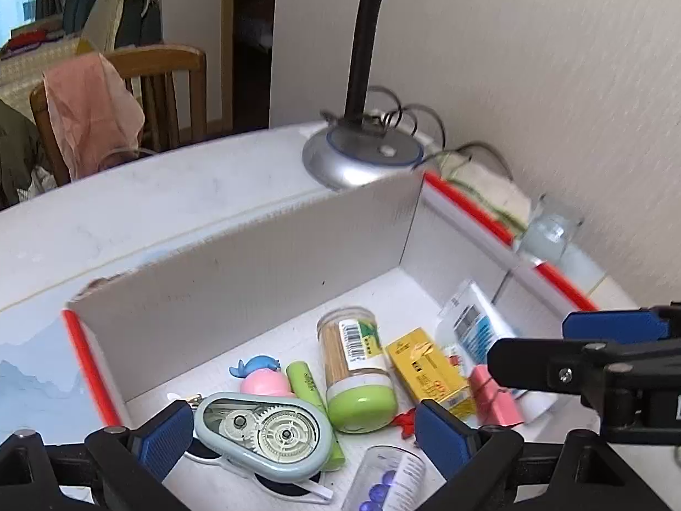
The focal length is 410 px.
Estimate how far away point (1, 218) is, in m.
0.405
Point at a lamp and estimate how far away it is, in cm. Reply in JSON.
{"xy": [356, 151], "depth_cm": 47.6}
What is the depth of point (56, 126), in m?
0.785
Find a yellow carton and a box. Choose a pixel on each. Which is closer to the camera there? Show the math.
Yellow carton: at (423, 367), depth ≈ 26.3 cm
Box: at (392, 248), depth ≈ 36.0 cm
Depths: 26.3 < 36.0
Closer to the camera: yellow carton
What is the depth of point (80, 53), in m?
1.718
